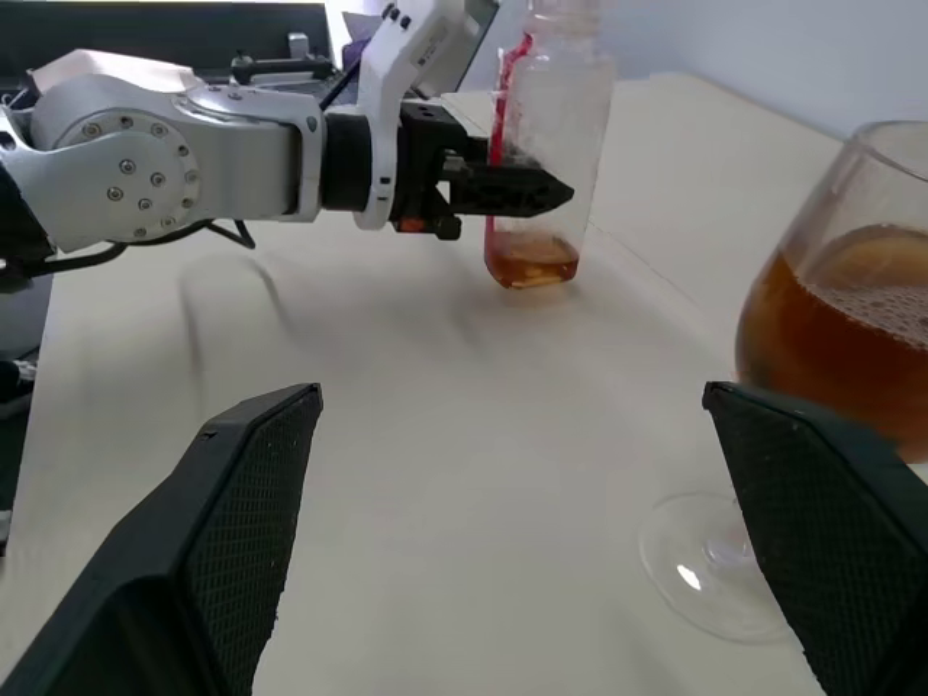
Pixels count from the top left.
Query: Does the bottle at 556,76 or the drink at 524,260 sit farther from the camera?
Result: The drink, it's more distant.
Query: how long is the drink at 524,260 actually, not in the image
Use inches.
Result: My estimate is 2.4 inches.
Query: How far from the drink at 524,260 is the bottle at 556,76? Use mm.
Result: 111 millimetres
